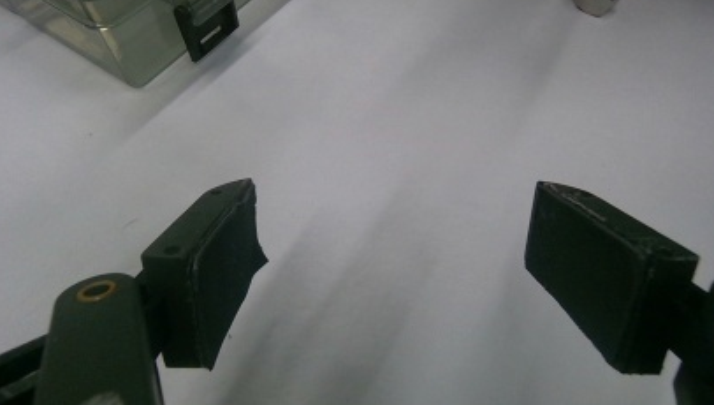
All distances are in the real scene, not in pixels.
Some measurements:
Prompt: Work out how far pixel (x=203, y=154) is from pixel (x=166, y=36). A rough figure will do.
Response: 49 mm

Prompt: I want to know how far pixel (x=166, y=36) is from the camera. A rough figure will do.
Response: 147 mm

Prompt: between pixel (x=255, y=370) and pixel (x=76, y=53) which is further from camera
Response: pixel (x=76, y=53)

